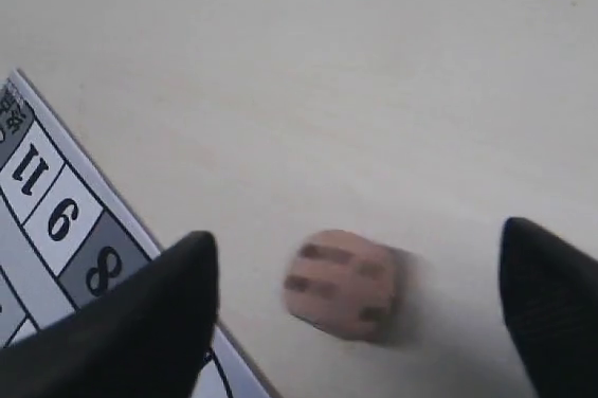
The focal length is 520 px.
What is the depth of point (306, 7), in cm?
25.7
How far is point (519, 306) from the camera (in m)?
0.110
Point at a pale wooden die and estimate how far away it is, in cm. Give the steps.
Pixel: (361, 281)
Edge pixels: (324, 330), (362, 237)
Apparent span = √((362 - 324)² + (330 - 237)²) = 100 px
Actual span ≈ 3.5 cm
Depth = focal length · actual span / apparent span = 520 · 3.5 / 100 = 18.2 cm
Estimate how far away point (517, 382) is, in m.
0.171
